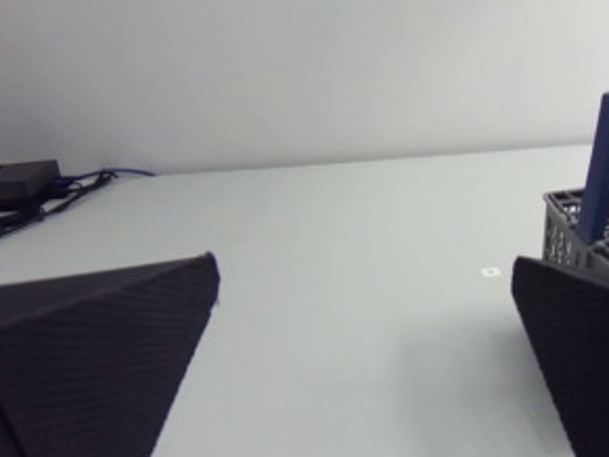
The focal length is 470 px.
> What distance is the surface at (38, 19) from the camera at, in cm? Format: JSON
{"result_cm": 71.8}
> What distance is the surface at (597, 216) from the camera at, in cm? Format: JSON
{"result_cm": 23.9}
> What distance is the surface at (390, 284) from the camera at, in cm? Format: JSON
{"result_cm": 45.5}
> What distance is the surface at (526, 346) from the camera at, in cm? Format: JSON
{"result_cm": 33.9}
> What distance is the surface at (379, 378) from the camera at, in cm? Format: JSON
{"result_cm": 34.2}
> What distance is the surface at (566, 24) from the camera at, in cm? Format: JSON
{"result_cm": 66.7}
